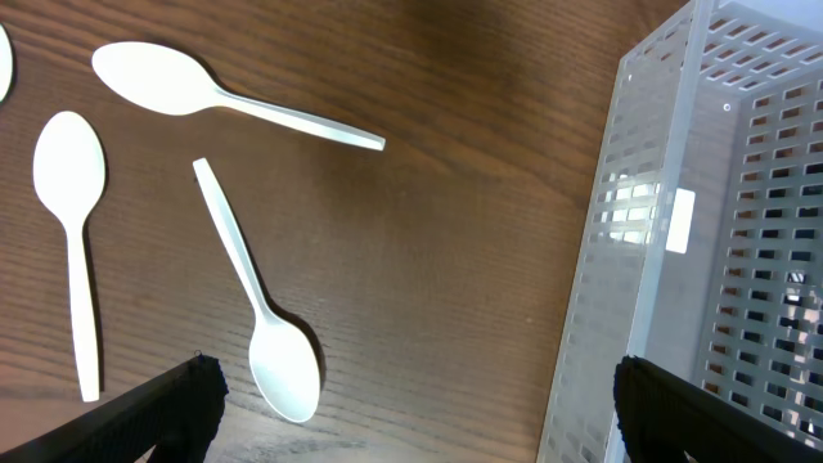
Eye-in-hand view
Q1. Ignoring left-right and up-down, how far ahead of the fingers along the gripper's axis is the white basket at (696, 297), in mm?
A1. 178

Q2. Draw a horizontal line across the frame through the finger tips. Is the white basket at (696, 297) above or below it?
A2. Above.

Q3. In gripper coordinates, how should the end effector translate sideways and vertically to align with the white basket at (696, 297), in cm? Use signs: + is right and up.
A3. [20.5, -10.2]

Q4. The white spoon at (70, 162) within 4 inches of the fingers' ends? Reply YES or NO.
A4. NO.

